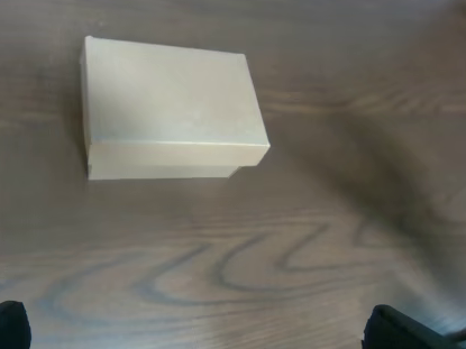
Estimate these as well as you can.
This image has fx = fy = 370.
Prompt: How far forward, along the gripper's axis, is the box at (170,108) from the tips of the jaws? Use millimeters.
Response: 356

Prompt: Would the gripper have to move left or right to meet the box at (170,108)?
Response: left

